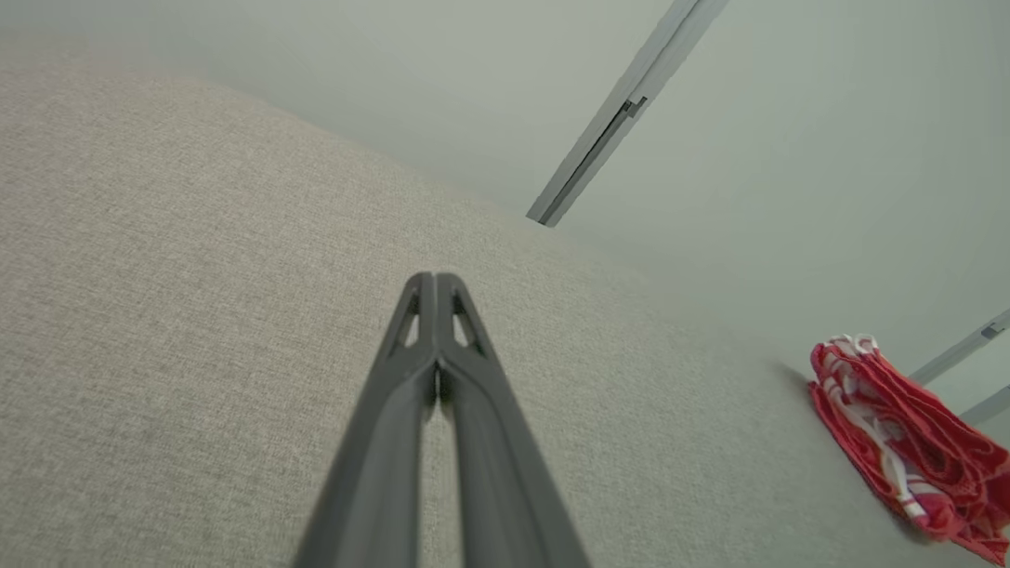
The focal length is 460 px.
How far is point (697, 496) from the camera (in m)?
0.266
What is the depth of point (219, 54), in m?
0.645
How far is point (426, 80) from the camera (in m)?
0.678
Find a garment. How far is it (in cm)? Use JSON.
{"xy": [911, 446], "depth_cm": 37.4}
